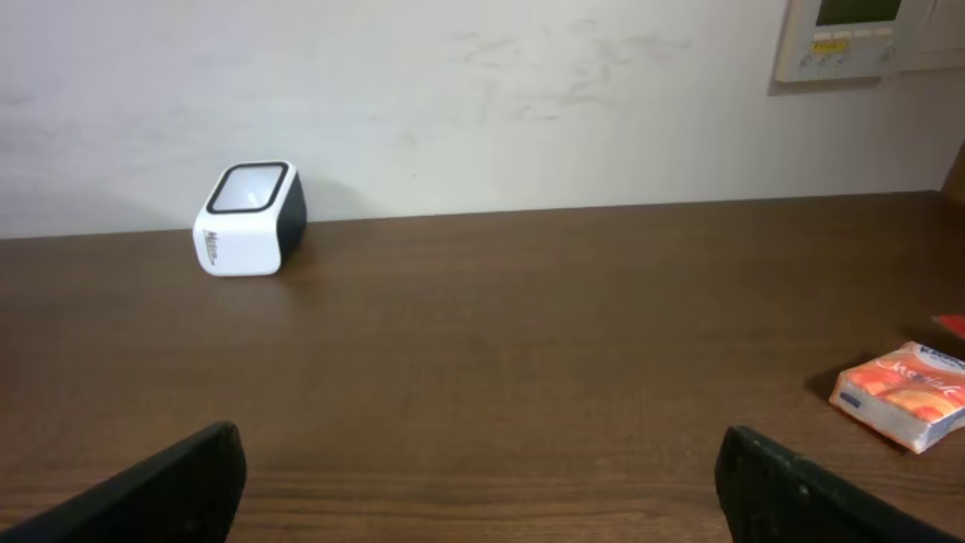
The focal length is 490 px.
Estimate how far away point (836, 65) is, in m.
0.54
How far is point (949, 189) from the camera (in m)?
0.60
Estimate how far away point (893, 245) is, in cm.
50.5
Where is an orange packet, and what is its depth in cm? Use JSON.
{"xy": [899, 392], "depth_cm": 29.3}
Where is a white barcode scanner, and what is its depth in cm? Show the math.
Location: (249, 223)
Opposite edges: (196, 218), (305, 218)
Apparent size = 305 - 196 = 109 px
True size ~ 11.4 cm
Distance = focal length * true size / apparent size = 490 * 11.4 / 109 = 51.2 cm
